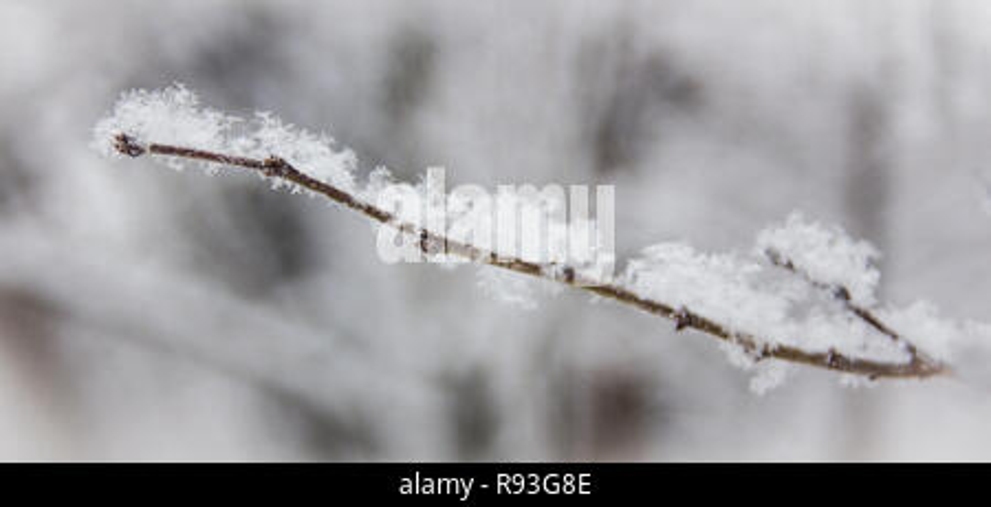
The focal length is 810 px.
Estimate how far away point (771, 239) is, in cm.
10.1
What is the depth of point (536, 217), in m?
0.103
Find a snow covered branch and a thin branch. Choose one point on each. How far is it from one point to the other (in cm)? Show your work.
Snow covered branch: pixel (670, 278), depth: about 10.0 cm
Thin branch: pixel (531, 267), depth: about 8.9 cm
Offset across the image: about 1.8 cm
Depth offset = 10.0 - 8.9 = 1.1 cm
Distance = sqrt(offset across the image^2 + depth offset^2) = sqrt(1.8^2 + 1.1^2) = 2.1 cm
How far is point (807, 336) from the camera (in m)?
0.098
